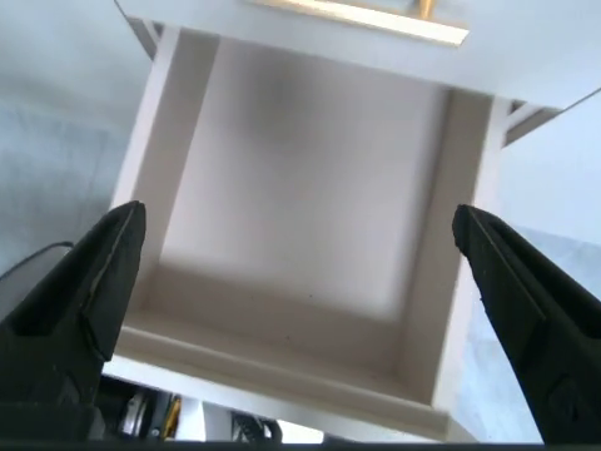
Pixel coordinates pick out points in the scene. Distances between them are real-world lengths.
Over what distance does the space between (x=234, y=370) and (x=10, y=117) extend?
2.830ft

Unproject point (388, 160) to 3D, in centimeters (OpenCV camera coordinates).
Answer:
(12.0, -8.9, 57.0)

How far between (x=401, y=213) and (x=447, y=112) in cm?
14.2

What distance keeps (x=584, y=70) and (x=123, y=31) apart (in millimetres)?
369

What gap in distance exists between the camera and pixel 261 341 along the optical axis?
517 mm

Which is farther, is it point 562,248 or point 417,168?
point 562,248

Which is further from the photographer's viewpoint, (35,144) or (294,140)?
(35,144)

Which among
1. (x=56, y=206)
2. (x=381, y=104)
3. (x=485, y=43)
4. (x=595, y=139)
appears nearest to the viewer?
(x=485, y=43)

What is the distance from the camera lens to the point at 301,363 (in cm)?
43.7

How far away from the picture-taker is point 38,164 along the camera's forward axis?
2.828ft

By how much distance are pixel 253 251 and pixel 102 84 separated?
0.285 metres

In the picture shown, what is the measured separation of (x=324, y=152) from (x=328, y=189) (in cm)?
5.2

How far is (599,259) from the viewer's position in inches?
36.79

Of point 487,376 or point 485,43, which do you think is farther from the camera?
point 487,376

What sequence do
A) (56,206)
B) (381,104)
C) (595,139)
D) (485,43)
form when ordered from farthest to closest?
(56,206) > (381,104) > (595,139) > (485,43)

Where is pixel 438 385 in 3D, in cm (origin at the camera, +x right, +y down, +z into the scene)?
(13.1, 15.2, 40.0)

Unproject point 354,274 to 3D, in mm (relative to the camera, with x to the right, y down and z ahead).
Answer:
(71, 65, 552)

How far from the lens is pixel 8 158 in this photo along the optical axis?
0.861 meters

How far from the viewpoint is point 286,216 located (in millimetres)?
556

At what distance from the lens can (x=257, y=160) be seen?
55.7cm

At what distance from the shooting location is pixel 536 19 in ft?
0.828

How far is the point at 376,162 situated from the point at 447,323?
24.3 centimetres

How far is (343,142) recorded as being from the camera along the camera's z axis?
0.564 meters
